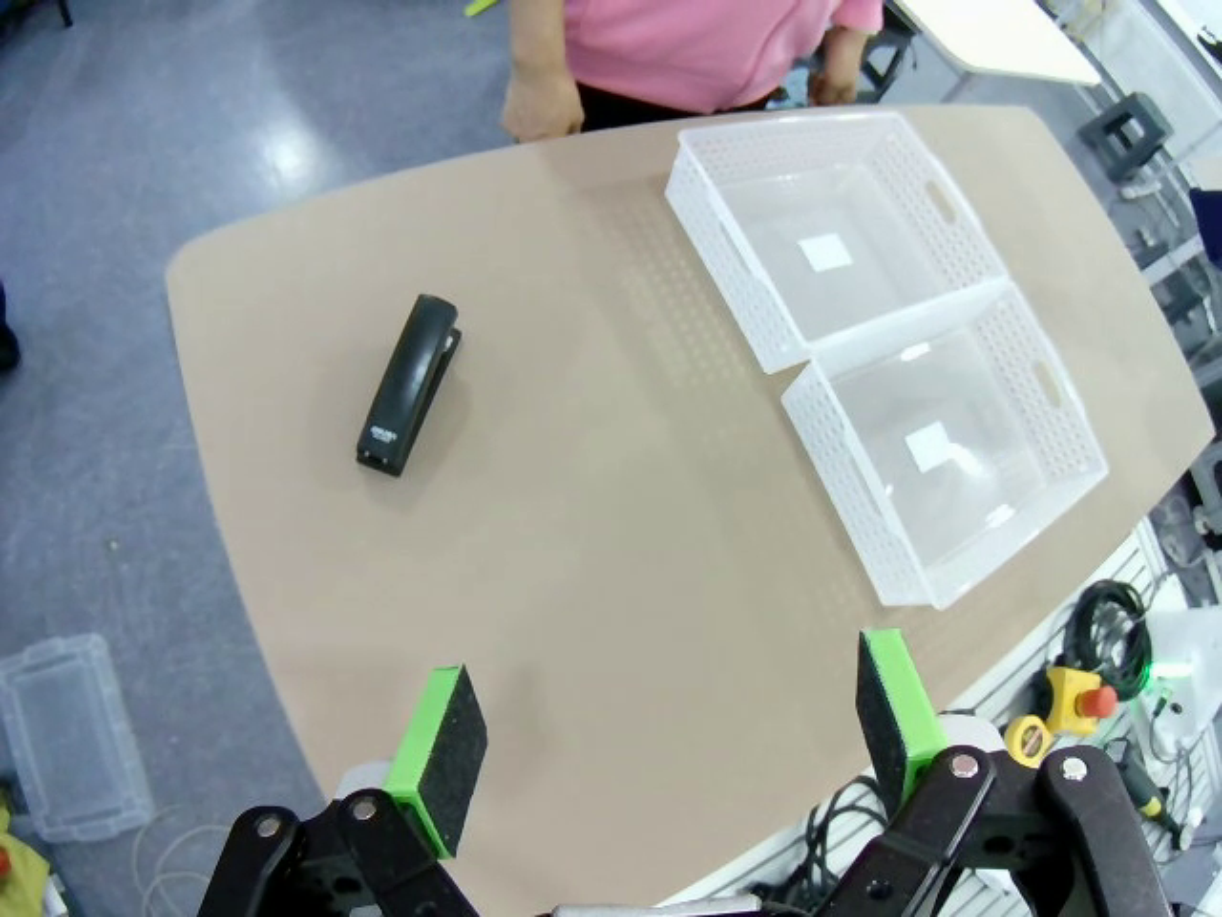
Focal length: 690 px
the black stapler at [430, 339] len: 0.12 m
the black stapler at [430, 339] observed depth: 0.44 m
